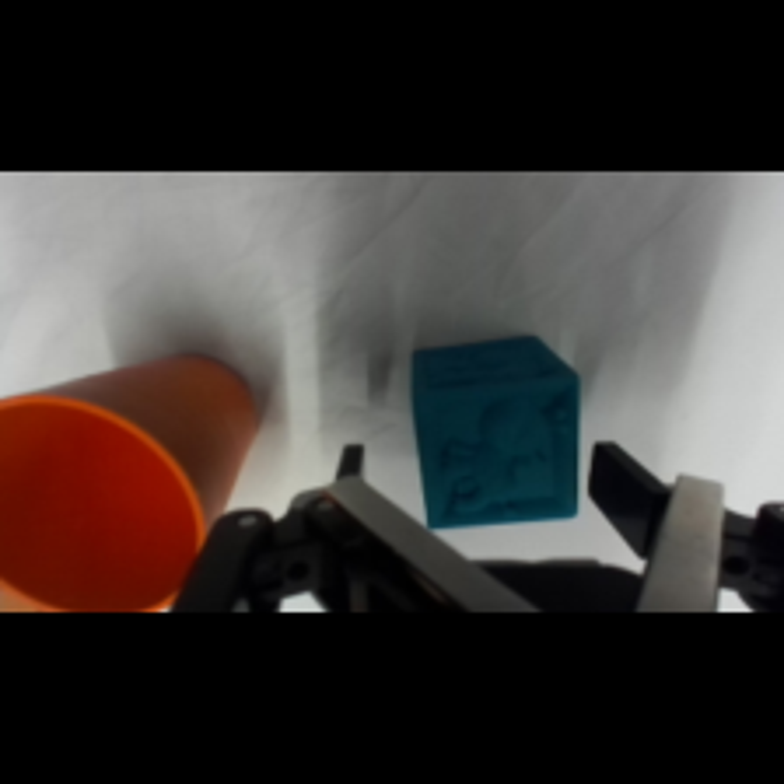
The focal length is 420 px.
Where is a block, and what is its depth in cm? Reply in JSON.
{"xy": [495, 425], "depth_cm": 14.2}
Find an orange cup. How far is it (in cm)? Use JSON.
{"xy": [113, 484], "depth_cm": 17.7}
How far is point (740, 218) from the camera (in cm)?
16.6
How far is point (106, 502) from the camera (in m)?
0.17
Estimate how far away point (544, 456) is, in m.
0.14
